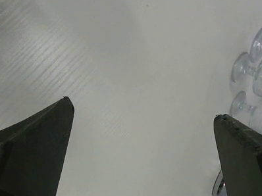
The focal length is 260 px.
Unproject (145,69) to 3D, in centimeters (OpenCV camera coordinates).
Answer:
(1.5, -3.0, 26.8)

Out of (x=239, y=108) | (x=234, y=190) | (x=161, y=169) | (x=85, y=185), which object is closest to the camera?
(x=234, y=190)

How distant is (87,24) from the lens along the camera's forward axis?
20.1 cm

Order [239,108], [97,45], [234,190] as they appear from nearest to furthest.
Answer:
[234,190], [97,45], [239,108]

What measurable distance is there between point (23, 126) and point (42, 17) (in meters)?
0.096

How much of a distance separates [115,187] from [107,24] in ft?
0.653

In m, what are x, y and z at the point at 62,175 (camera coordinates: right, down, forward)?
(-0.064, 0.073, 0.250)

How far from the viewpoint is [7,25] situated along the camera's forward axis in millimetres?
164

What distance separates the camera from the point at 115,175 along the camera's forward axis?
0.311m

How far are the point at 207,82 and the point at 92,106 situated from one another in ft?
0.674

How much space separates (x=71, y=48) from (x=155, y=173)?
9.60 inches

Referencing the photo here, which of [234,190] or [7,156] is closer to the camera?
[7,156]

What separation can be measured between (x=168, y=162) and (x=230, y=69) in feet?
0.595

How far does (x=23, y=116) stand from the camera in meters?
0.198

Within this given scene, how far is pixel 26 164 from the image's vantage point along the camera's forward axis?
0.329ft

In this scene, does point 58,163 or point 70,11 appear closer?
point 58,163

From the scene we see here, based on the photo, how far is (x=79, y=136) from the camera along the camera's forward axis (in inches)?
9.62

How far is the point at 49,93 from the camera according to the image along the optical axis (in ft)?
0.670

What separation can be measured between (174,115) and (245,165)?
24.9 cm

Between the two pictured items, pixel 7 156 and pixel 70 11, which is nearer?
pixel 7 156

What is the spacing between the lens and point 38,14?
17.4 centimetres

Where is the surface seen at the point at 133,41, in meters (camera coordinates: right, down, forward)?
(0.002, -0.053, 0.241)

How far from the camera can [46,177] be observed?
0.118 m
